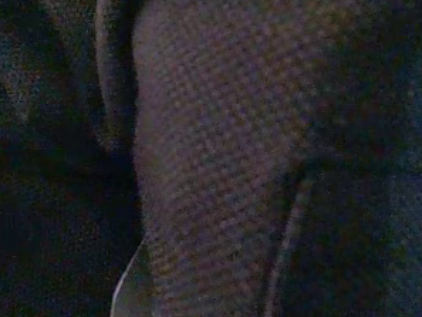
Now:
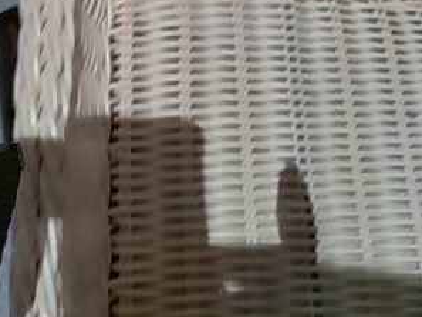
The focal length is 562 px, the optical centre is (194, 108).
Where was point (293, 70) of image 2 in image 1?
out of view
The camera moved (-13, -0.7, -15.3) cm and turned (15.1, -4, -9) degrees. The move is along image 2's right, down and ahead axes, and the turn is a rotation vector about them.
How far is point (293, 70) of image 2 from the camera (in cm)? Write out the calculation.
In image 1: out of view, so can't triangulate
Depth ≈ 24.0 cm
